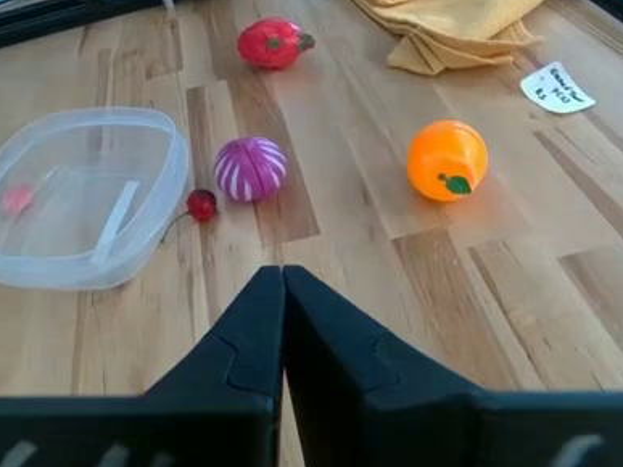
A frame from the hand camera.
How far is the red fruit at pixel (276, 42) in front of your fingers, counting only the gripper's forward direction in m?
about 0.442 metres
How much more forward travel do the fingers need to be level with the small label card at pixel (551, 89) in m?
about 0.343 metres
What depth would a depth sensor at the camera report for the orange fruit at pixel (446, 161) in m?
about 0.351 metres
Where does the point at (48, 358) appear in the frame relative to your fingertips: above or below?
below
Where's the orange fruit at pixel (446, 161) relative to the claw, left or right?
right
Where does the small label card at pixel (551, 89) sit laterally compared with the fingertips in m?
right: 0.251 metres
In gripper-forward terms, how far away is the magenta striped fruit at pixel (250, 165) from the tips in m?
about 0.287 metres
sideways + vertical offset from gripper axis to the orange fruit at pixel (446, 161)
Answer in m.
right: 0.130 metres, then down: 0.045 metres
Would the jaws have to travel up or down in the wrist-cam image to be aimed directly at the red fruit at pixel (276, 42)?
up
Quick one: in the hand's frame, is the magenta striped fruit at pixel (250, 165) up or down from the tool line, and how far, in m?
down: 0.061 metres
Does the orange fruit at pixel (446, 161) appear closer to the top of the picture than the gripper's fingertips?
yes
